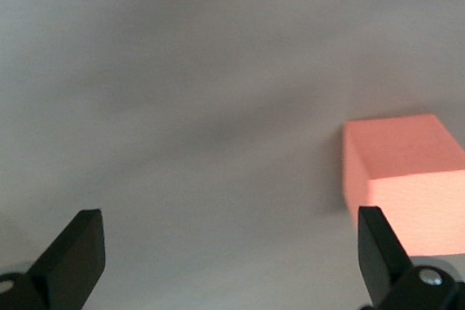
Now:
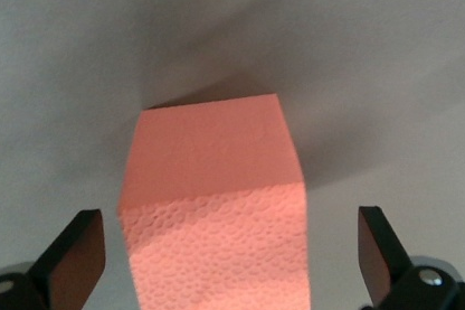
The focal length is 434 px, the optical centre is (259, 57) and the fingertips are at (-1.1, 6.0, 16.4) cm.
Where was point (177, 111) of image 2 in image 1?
[372, 123]
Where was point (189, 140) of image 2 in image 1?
[391, 141]
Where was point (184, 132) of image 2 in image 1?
[385, 136]
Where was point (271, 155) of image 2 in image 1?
[448, 152]
